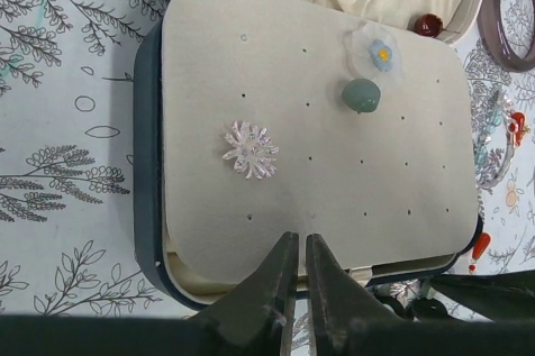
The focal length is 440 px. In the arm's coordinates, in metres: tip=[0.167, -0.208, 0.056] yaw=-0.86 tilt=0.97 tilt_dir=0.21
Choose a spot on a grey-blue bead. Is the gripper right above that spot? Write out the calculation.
Grey-blue bead: pixel (361, 94)
Where the gripper would land: (232, 226)
Gap right in the picture: about 0.033 m
Gap up in the picture: about 0.054 m
Picture right, in the arm's axes = (cos(yaw), sin(yaw)) = (cos(-0.86), sin(-0.86)) = (0.652, -0.758)
Picture up, in the arm's axes = (-sin(yaw), cos(yaw)) = (0.758, 0.652)
Move = gap right * picture right + gap up * picture up = 0.033 * (0.652, -0.758) + 0.054 * (0.758, 0.652) = (0.062, 0.010) m
New position = tip + move = (0.167, -0.208) + (0.062, 0.010) = (0.229, -0.198) m
Length of the move = sqrt(0.062^2 + 0.010^2) = 0.063 m
Lined up (within 0.02 m)? 0.063 >= 0.02, so no
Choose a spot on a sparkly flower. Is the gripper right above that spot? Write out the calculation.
Sparkly flower: pixel (253, 151)
Where the gripper would land: (232, 226)
Gap right in the picture: about -0.009 m (measured in the arm's xy plane; from this camera angle, the point appears right of the landing spot)
Gap up in the picture: about 0.032 m
Picture right, in the arm's axes = (cos(yaw), sin(yaw)) = (cos(-0.86), sin(-0.86)) = (0.652, -0.758)
Picture up, in the arm's axes = (-sin(yaw), cos(yaw)) = (0.758, 0.652)
Move = gap right * picture right + gap up * picture up = -0.009 * (0.652, -0.758) + 0.032 * (0.758, 0.652) = (0.018, 0.028) m
New position = tip + move = (0.167, -0.208) + (0.018, 0.028) = (0.185, -0.180) m
Length of the move = sqrt(0.018^2 + 0.028^2) = 0.033 m
Lined up (within 0.02 m)? 0.033 >= 0.02, so no
